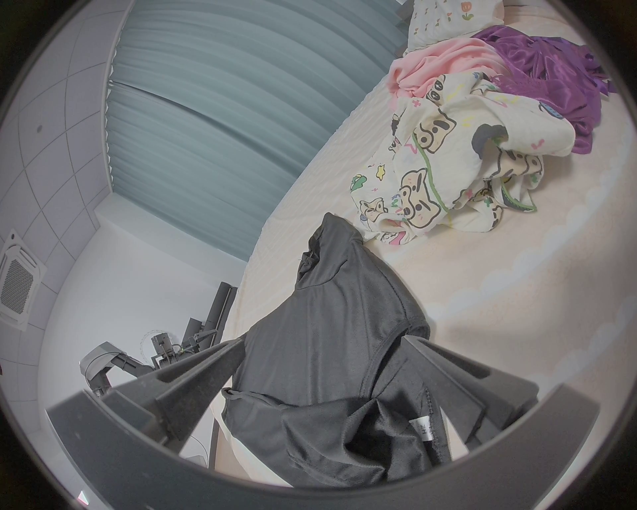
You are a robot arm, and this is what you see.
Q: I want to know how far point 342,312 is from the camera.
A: Point 342,312 sits about 20.8 centimeters away.
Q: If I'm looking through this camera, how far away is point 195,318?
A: Maybe 197.1 centimeters.
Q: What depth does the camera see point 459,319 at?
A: Maybe 10.3 centimeters.
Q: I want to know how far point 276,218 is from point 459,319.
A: Estimated: 108.7 centimeters.
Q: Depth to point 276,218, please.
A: Somewhere near 108.2 centimeters.
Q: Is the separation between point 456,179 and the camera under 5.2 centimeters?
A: No
